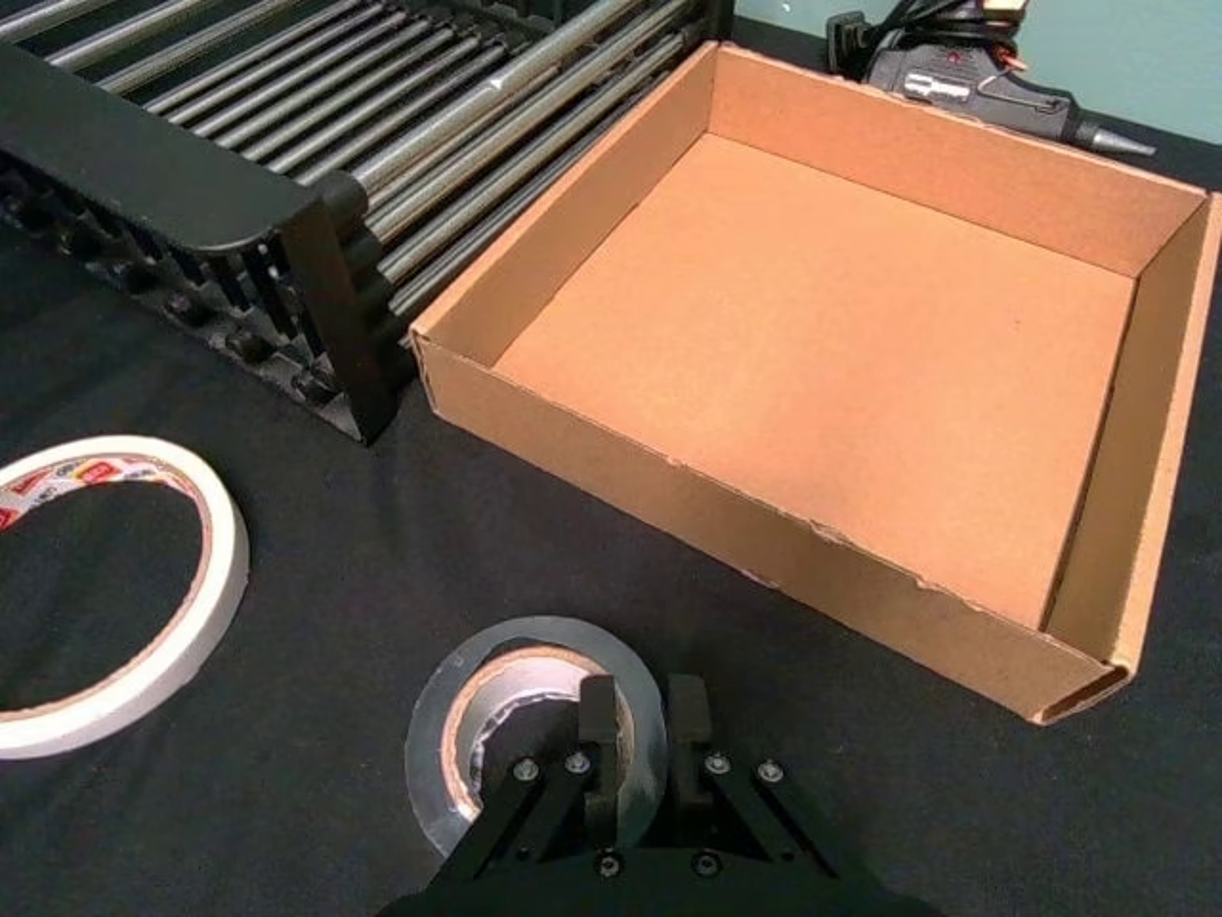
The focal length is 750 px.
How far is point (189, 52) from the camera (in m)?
0.336
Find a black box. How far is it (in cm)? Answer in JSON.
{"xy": [170, 191], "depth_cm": 17.5}
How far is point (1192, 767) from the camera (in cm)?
18.8
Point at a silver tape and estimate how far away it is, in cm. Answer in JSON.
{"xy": [449, 717], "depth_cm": 17.8}
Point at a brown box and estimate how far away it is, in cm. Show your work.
Position in the image: (728, 514)
Edge pixels: (481, 257), (1177, 475)
Size in the image = √((1177 - 481)² + (475 - 257)²) = 729 px
True size ≈ 20.2 cm
Distance from the camera = focal length · true size / size in the image = 750 · 20.2 / 729 = 20.8 cm
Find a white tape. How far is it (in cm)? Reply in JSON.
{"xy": [210, 554], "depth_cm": 20.6}
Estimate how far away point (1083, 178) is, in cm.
27.7
